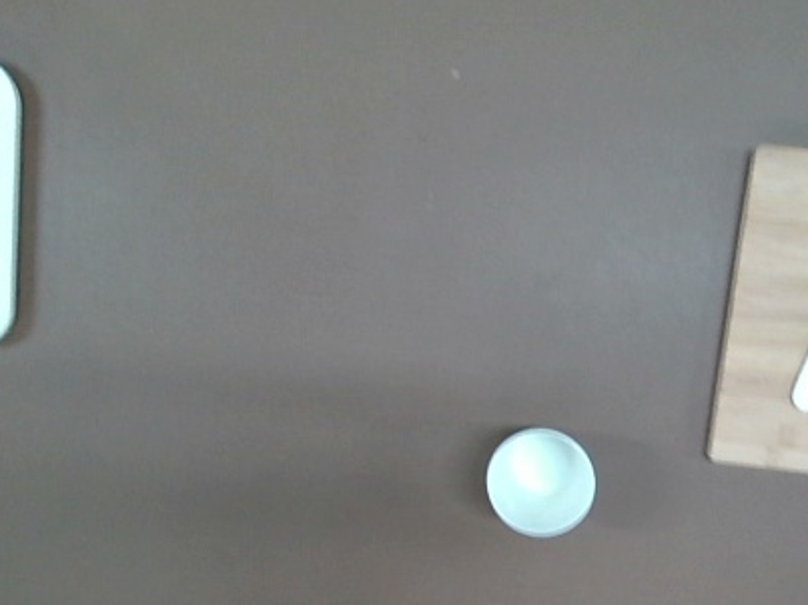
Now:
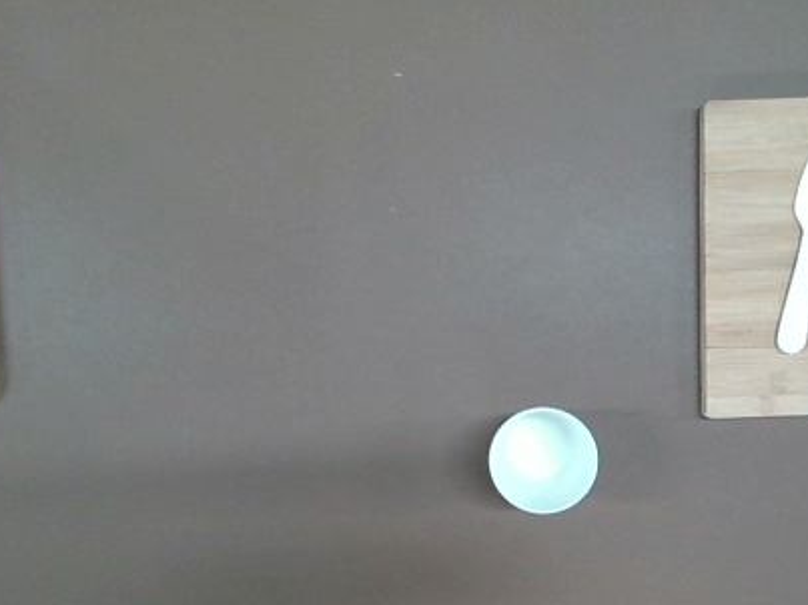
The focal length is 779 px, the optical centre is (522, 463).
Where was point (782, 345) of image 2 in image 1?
[797, 400]
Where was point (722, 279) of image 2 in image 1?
[748, 325]
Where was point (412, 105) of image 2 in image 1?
[464, 107]
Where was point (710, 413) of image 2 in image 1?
[715, 456]
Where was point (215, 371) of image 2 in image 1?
[234, 342]
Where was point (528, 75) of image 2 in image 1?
[584, 93]
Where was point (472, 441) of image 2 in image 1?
[475, 449]
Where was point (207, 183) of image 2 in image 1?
[251, 156]
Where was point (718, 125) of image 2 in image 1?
[768, 170]
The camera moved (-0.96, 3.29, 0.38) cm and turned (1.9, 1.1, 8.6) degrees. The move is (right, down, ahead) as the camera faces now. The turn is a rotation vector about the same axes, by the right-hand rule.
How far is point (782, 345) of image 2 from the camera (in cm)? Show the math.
Same point in image 1: (797, 400)
Lens distortion: small
Without the rotation = (797, 400) rotated by (-1.9, -1.1, -8.6) degrees = (769, 387)
Shift in y = 387 - 345 = 42 px
Pixels from centre = 387 - 463 = -76 px
Depth = (focal length × move down - pixels from centre × move ahead) / shift = (779 × 3.29 - (-76) × 0.38) / 42 = (2562.91 - (-28.88)) / 42 = 2591.79 / 42 = 61.7 cm
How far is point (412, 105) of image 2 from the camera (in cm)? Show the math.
Same point in image 1: (464, 107)
Lens distortion: small
Without the rotation = (464, 107) rotated by (-1.9, -1.1, -8.6) degrees = (400, 150)
Shift in y = 150 - 105 = 45 px
Pixels from centre = 150 - 463 = -313 px
Depth = (focal length × move down - pixels from centre × move ahead) / shift = (779 × 3.29 - (-313) × 0.38) / 45 = (2562.91 - (-118.94)) / 45 = 2681.85 / 45 = 59.6 cm
